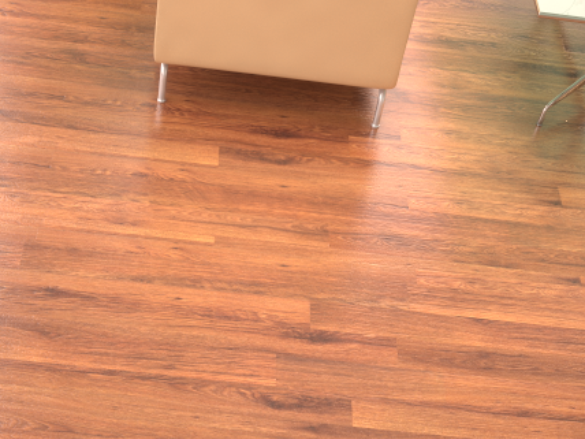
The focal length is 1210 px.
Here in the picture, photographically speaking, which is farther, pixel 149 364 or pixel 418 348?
pixel 418 348

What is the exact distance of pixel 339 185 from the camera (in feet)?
13.8

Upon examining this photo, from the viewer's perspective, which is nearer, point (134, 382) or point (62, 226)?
point (134, 382)

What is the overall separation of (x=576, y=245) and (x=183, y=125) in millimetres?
1418

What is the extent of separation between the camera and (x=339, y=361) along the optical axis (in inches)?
141

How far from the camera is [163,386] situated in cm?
339

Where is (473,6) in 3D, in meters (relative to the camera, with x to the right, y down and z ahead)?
(0.75, -0.88, 5.28)

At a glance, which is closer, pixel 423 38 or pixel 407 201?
pixel 407 201

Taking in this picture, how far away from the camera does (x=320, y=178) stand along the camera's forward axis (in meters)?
4.23

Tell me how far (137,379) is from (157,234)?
63 centimetres

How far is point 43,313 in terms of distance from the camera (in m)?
3.53

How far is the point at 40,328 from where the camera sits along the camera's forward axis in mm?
3485

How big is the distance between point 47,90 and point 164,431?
1.60 metres

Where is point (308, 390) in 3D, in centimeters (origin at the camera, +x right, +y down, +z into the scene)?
(5, 49, 347)

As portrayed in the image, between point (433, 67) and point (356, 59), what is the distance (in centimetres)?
65

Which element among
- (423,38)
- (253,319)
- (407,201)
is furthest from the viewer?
(423,38)

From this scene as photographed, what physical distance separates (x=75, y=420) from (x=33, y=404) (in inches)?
5.1

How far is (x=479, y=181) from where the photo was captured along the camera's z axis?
4.36 meters

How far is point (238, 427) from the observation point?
332cm

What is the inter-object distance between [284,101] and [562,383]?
1536mm

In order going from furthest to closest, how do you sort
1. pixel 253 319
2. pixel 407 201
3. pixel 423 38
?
pixel 423 38 → pixel 407 201 → pixel 253 319

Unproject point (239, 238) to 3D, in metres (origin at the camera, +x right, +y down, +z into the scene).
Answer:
(-0.17, 0.06, 3.93)

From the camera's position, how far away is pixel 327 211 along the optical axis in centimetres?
410
